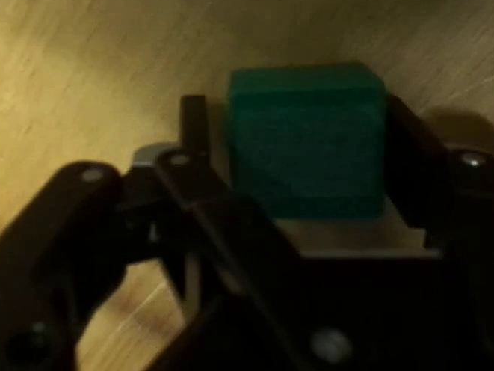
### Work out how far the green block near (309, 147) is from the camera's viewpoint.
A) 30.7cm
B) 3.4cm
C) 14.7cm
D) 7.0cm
C

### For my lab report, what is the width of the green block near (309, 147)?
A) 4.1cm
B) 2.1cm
A

